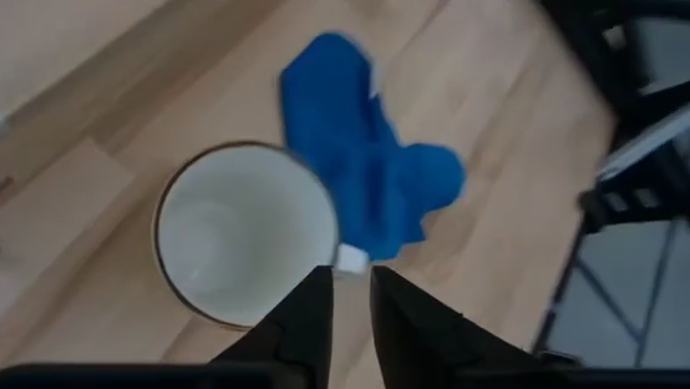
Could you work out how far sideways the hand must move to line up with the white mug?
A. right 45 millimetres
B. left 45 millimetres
B. left 45 millimetres

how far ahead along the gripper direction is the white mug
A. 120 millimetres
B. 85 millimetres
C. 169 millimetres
B. 85 millimetres

